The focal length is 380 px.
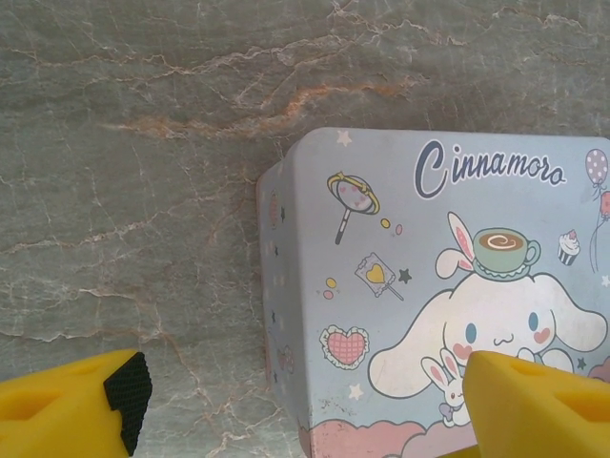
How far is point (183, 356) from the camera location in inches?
7.39

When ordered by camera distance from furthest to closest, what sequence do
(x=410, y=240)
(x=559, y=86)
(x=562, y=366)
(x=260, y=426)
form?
1. (x=559, y=86)
2. (x=260, y=426)
3. (x=562, y=366)
4. (x=410, y=240)

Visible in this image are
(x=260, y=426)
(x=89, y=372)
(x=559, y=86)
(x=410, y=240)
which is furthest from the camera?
(x=559, y=86)

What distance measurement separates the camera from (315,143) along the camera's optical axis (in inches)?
5.20

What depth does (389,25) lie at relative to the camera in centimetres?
23.2

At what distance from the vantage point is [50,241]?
0.170m

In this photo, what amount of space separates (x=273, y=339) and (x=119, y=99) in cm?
13.9

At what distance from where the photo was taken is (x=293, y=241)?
0.136 metres

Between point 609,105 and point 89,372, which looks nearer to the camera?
point 89,372

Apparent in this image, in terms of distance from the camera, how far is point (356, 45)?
0.737 feet

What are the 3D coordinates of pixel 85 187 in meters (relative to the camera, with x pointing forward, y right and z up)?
(0.175, -0.101, 0.020)

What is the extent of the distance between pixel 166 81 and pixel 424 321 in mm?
166

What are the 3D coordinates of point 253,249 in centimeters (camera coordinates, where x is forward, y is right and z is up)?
(20.0, -2.5, -1.0)

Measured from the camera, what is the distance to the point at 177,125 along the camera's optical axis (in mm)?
190

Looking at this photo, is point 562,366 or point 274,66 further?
point 274,66

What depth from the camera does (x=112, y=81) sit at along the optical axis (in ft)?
0.592

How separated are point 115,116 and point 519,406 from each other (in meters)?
0.193

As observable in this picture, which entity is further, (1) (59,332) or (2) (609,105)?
(2) (609,105)

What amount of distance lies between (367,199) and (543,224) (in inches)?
3.50

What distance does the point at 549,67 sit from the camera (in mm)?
277

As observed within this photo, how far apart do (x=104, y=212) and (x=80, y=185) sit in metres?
0.016

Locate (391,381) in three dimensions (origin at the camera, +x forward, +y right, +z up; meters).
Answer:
(0.141, 0.034, -0.057)

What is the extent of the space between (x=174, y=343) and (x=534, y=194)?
18.3 cm
